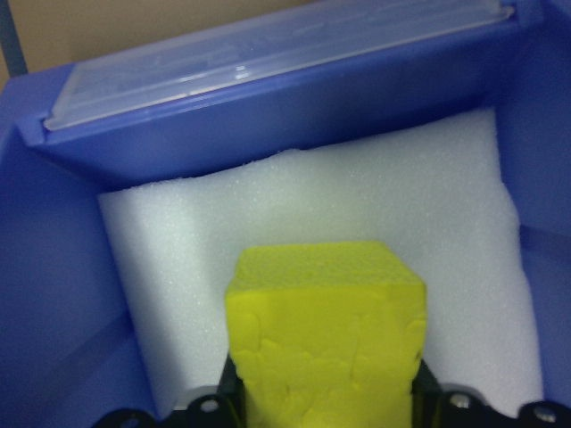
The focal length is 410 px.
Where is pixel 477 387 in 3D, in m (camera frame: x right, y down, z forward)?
(0.086, 0.079, 0.188)

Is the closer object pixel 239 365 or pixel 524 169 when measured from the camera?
pixel 239 365

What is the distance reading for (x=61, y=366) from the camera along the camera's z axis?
142 mm

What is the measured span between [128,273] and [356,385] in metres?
0.114

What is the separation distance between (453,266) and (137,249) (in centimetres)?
14.1

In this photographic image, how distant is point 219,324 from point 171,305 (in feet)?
0.076

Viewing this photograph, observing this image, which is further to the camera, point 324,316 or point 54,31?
point 54,31

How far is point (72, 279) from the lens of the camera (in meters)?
0.156

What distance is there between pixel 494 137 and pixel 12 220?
185mm

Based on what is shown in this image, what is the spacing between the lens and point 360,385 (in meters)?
0.128

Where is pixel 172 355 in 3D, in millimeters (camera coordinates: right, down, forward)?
(-54, 65, 191)

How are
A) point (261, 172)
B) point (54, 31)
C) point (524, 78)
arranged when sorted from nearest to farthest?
point (524, 78) → point (261, 172) → point (54, 31)

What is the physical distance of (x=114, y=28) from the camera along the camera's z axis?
7.90 inches

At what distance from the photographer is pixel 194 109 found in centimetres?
14.2

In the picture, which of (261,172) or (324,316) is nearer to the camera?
(324,316)

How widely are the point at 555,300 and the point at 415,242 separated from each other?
5.7 centimetres

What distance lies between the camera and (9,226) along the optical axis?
13.1 cm

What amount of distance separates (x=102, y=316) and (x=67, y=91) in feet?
0.295

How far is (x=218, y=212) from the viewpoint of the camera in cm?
18.3

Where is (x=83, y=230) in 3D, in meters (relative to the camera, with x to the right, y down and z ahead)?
(-0.084, 0.007, 0.169)

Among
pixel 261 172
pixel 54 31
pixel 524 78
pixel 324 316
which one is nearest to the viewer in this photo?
pixel 324 316

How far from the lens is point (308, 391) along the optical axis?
5.05 inches

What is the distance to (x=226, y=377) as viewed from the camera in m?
0.130
